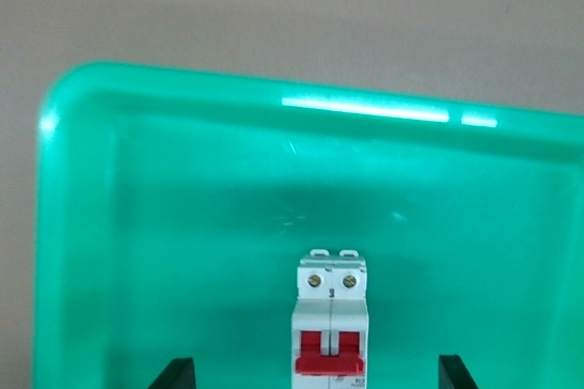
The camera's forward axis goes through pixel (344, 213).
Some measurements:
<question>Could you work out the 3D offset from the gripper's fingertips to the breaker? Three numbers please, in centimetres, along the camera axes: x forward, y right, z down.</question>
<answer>(3.2, 0.5, -0.5)</answer>
